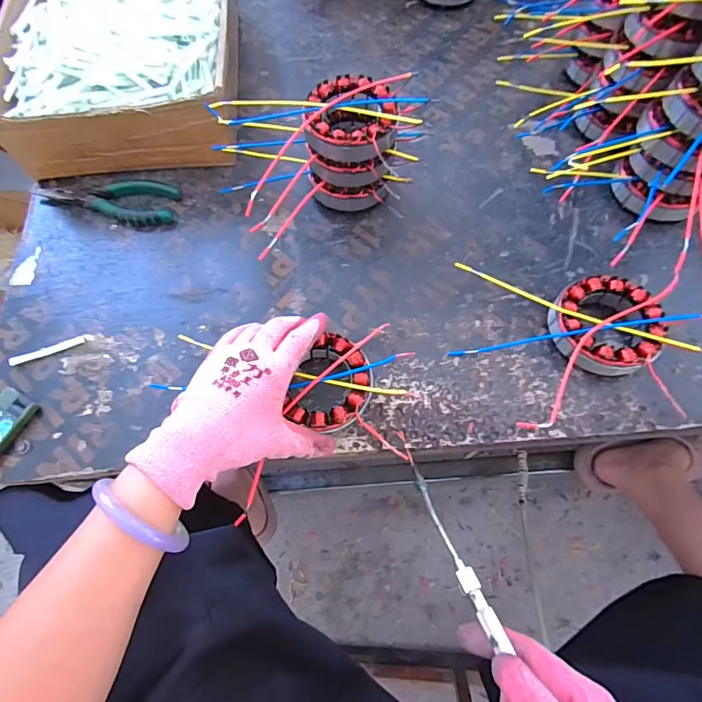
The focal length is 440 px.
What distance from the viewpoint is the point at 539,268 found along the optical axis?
444 millimetres

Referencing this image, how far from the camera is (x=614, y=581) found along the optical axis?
2.770ft

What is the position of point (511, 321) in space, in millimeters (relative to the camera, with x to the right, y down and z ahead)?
(147, -28, 420)

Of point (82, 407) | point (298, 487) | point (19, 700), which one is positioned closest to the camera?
point (19, 700)

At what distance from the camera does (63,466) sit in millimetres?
352

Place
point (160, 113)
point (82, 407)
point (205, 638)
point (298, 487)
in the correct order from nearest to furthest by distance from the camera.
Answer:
point (205, 638)
point (82, 407)
point (160, 113)
point (298, 487)

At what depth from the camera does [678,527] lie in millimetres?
586

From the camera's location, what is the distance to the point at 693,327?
1.373 feet

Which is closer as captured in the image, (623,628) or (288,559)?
(623,628)

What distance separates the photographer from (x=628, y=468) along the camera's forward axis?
69.6 centimetres

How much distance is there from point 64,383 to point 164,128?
26.8 cm

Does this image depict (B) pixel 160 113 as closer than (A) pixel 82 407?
No

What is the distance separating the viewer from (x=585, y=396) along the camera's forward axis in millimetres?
392

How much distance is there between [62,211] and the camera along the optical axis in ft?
1.482

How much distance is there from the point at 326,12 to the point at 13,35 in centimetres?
39.1

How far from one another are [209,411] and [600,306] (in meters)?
0.360

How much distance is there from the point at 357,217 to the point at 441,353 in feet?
0.563

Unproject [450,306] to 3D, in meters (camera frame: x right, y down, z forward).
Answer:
(0.092, -0.044, 0.427)

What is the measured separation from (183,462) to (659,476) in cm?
66.1

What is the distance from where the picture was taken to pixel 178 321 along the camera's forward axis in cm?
40.9

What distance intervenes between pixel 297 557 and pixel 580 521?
53.4cm

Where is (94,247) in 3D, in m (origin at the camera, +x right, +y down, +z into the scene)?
(-0.268, -0.107, 0.435)

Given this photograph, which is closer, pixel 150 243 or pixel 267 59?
pixel 150 243
